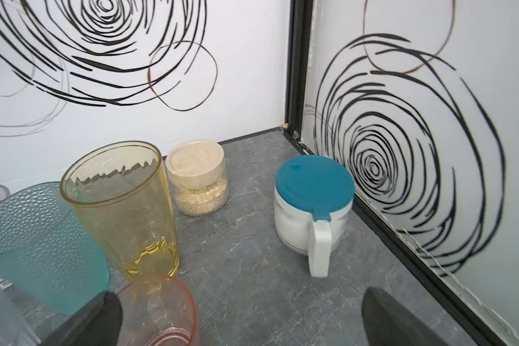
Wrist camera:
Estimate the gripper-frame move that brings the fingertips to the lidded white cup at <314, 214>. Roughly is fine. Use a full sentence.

It's 0.07 m to the right, 0.07 m down and 0.13 m forward.

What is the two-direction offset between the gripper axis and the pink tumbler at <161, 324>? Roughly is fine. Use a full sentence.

The gripper should go 0.08 m to the left and 0.17 m down.

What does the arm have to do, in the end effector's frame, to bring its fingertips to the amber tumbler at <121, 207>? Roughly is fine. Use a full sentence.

Move 0.09 m to the left, 0.04 m down and 0.10 m forward.

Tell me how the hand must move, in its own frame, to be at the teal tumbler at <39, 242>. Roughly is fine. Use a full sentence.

Move 0.16 m to the left, 0.06 m down and 0.09 m forward.

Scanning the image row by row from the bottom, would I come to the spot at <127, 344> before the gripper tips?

Yes.

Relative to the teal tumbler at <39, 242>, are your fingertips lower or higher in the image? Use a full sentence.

The fingertips are lower in the image.

